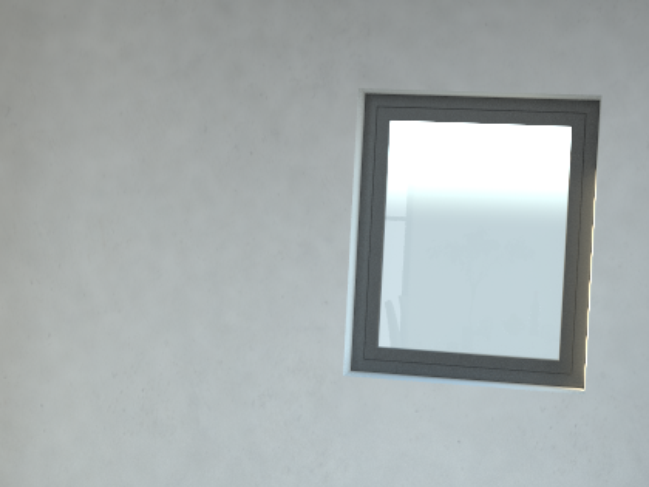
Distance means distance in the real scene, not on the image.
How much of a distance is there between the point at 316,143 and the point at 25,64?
124 centimetres

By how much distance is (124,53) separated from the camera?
17.7ft

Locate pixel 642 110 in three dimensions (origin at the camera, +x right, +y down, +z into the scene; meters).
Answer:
(1.15, -0.48, 5.08)

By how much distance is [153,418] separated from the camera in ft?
17.7

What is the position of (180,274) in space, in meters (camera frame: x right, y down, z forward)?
(-0.57, 0.12, 5.37)

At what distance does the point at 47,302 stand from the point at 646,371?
2.33 metres

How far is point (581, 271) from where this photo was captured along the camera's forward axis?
5.31 m

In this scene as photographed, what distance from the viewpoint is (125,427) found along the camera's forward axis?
17.7 ft

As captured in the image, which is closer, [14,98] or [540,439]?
[540,439]

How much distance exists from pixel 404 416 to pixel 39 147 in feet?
5.90

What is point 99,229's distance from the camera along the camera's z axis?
5.42 metres

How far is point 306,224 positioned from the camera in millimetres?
5280

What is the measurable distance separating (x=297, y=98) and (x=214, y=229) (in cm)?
60

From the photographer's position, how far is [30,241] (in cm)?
547

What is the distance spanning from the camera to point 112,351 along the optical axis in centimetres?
541

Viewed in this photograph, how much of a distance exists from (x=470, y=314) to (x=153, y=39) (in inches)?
64.9

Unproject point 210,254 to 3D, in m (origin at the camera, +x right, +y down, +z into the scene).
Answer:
(-0.45, 0.04, 5.34)

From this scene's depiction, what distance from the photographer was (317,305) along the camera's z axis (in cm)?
528

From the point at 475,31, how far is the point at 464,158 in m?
0.51
